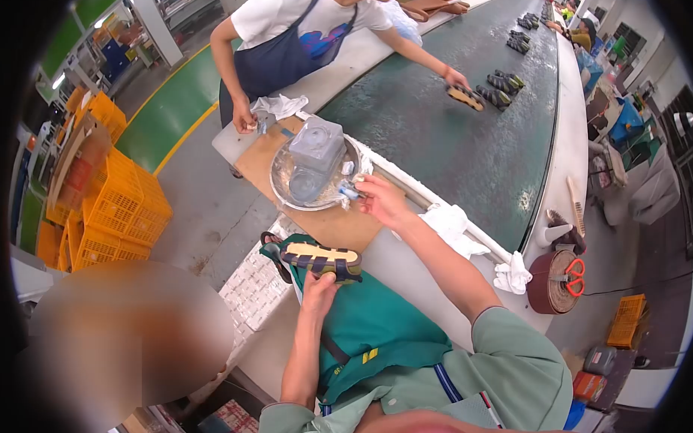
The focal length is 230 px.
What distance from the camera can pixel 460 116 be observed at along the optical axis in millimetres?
733

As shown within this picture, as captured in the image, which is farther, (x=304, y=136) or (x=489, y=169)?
(x=489, y=169)

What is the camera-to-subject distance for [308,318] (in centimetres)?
41.2

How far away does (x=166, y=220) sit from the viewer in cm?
133.8

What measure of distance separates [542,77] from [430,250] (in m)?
1.393

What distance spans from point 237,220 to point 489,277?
143.6 centimetres

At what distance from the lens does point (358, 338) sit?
0.417 meters

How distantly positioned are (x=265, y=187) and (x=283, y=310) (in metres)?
0.608

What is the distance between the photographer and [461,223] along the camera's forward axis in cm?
54.6

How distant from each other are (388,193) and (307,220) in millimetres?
255

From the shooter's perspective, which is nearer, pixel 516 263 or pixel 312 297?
pixel 312 297

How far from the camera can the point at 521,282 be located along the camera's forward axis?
478 millimetres

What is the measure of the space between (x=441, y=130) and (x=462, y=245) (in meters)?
0.421

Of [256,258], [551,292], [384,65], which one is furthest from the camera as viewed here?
[256,258]

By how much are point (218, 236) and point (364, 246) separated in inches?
48.21

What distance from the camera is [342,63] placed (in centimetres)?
74.2

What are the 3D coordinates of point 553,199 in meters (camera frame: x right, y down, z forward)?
(0.729, -0.055, 0.567)

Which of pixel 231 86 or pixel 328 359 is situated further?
pixel 231 86

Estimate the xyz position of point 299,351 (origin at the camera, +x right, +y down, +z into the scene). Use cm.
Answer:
(-9.8, 26.8, 39.3)

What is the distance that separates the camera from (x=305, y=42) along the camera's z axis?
0.440 meters

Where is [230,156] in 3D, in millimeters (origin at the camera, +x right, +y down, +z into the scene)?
(-374, -189, 652)

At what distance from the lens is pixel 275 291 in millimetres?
956

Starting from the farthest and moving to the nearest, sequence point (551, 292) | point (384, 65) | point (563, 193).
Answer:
point (384, 65), point (563, 193), point (551, 292)
